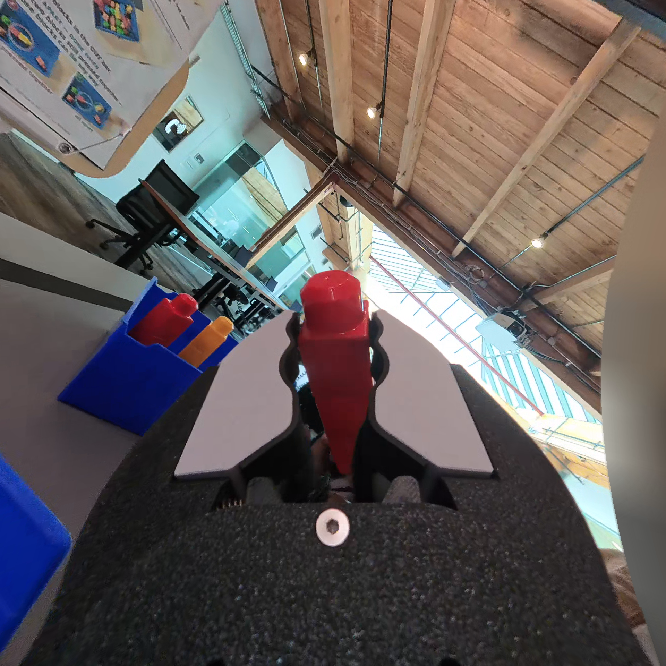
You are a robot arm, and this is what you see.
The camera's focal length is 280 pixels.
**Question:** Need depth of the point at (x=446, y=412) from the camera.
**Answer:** About 76 millimetres.

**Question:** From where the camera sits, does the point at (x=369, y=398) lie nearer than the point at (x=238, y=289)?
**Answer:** Yes.

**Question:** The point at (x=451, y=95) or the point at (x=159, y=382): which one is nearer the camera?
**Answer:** The point at (x=159, y=382).

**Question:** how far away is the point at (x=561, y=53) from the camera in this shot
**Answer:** About 1935 millimetres.

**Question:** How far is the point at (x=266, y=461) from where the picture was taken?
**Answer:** About 67 millimetres.

